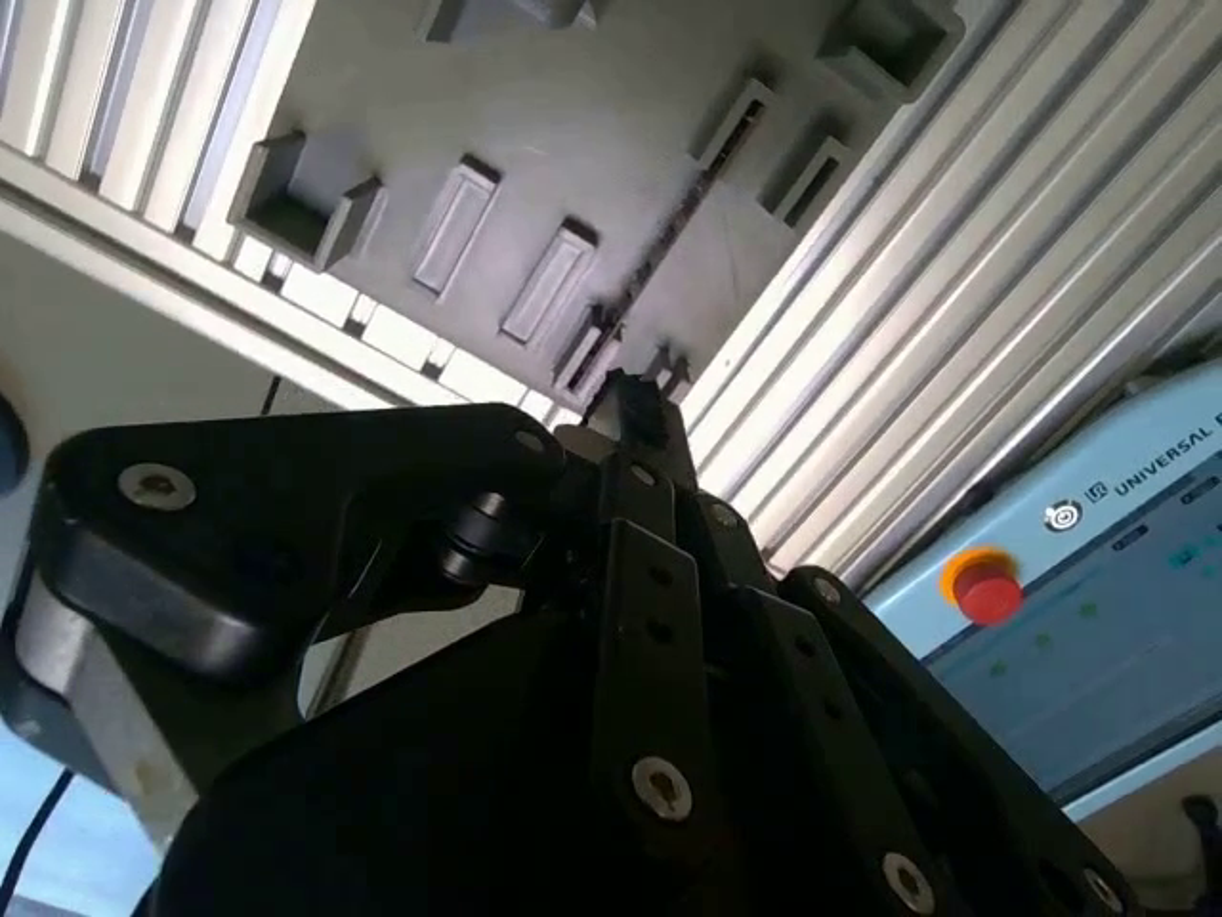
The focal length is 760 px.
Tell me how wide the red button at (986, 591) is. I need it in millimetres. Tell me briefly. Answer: Around 27mm, I'd say.
